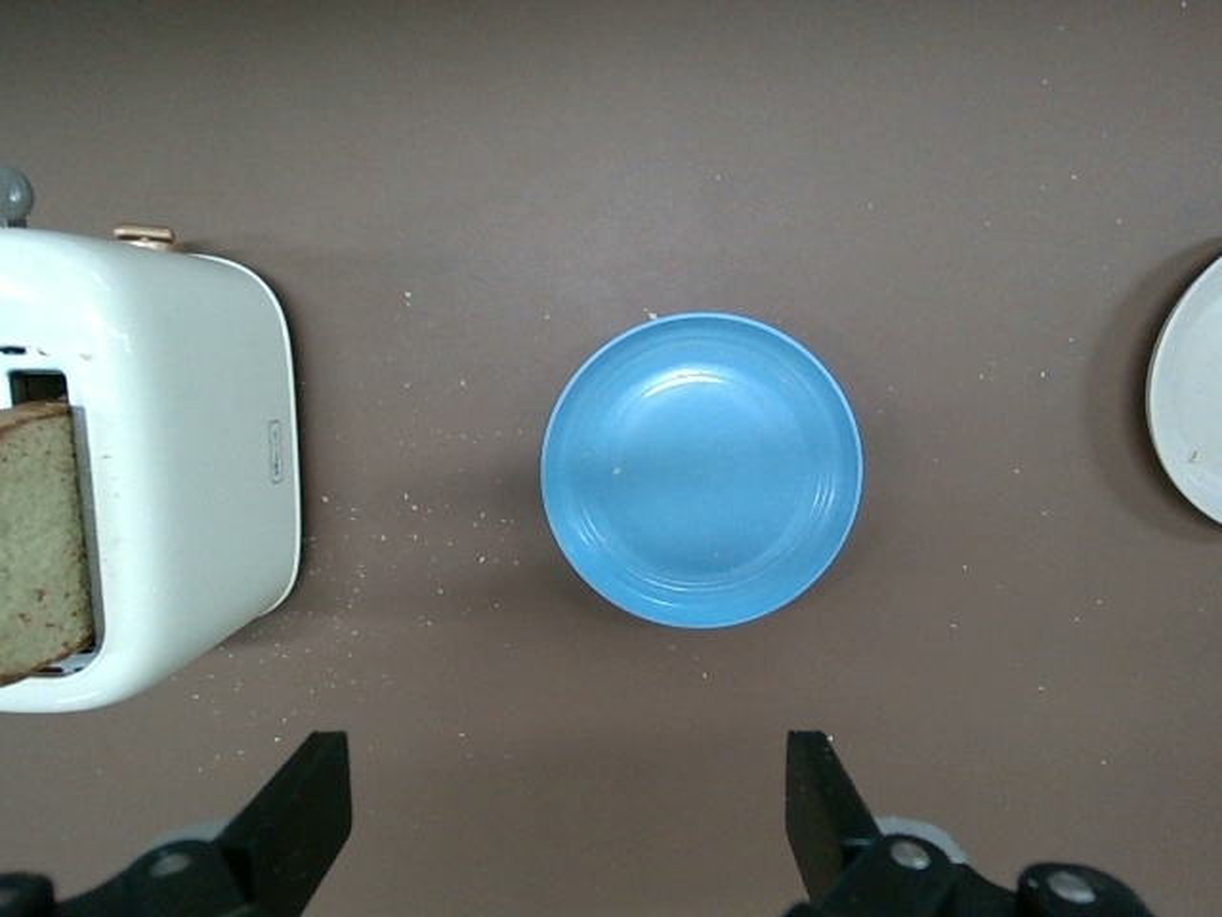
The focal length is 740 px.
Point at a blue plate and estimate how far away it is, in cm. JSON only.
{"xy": [701, 444], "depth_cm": 47.1}
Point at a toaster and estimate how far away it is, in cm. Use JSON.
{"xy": [159, 339], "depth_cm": 33.4}
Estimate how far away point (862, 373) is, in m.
0.469
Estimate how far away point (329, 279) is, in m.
0.465
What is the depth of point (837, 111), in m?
0.445
